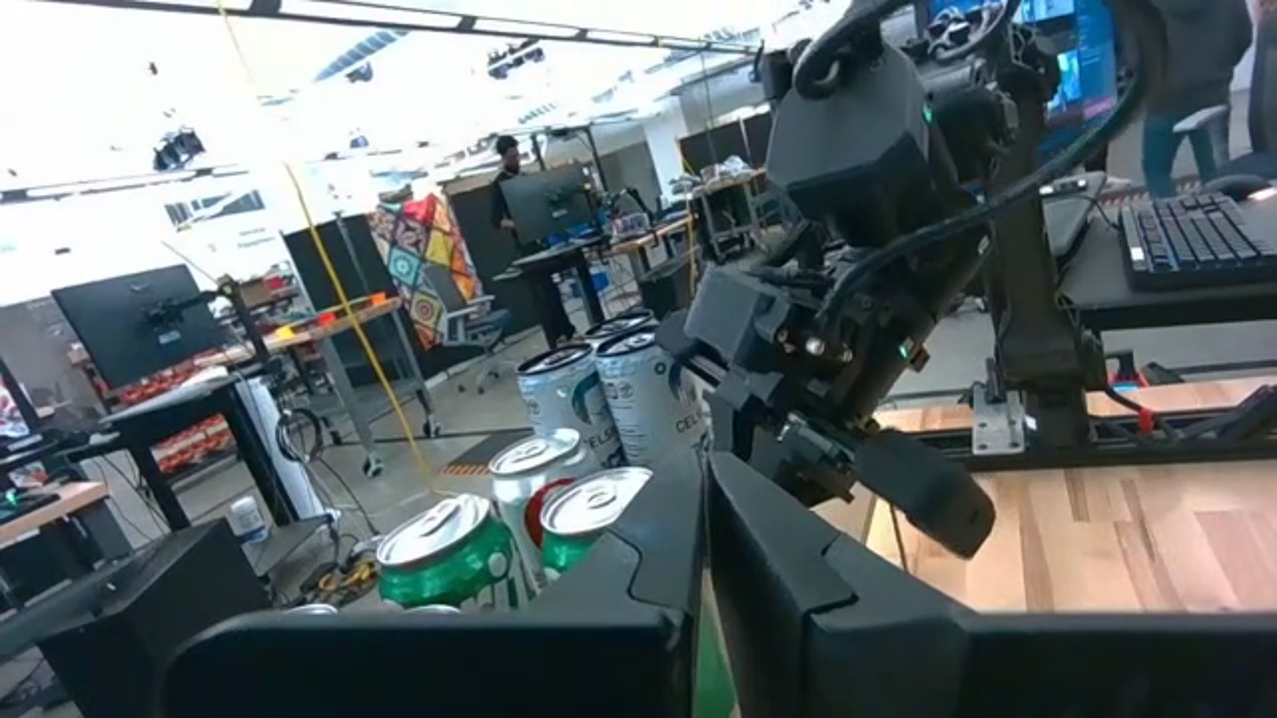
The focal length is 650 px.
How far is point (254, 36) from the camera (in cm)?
437.1
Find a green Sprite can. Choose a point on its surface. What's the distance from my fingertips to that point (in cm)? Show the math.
Where the fingertips would meet: at (704, 477), depth ≈ 11.0 cm
Green Sprite can: at (445, 557), depth ≈ 28.4 cm
Ahead = object depth - fingertip depth = 28.4 - 11.0 = 17.4 cm
Right of the fingertips ≈ -9.7 cm
Down from the fingertips ≈ 6.6 cm
Straight-line distance = √(ahead² + right² + down²) = √(17.4² + (-9.7)² + 6.6²) = 21.0 cm
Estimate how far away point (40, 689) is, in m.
2.096
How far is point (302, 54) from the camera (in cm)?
458.7
